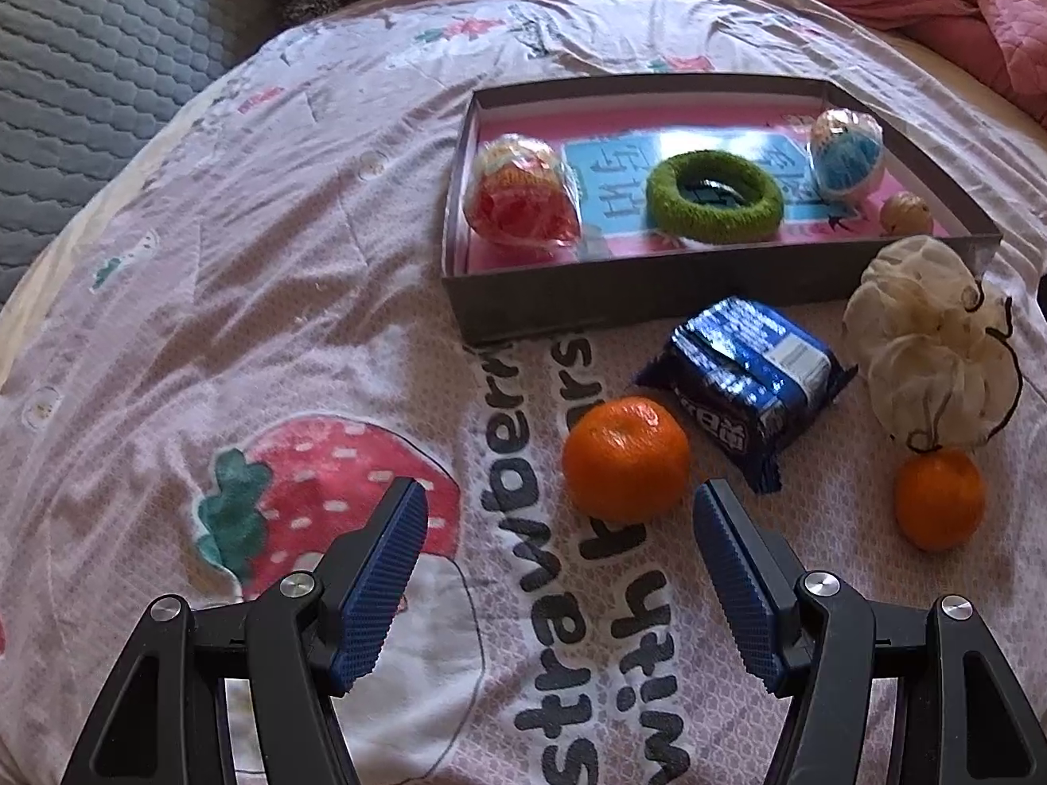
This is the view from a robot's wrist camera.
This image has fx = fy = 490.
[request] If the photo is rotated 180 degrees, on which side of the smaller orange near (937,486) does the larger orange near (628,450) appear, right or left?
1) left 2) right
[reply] 2) right
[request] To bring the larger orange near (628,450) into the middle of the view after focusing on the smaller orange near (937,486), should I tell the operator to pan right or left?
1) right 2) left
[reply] 2) left
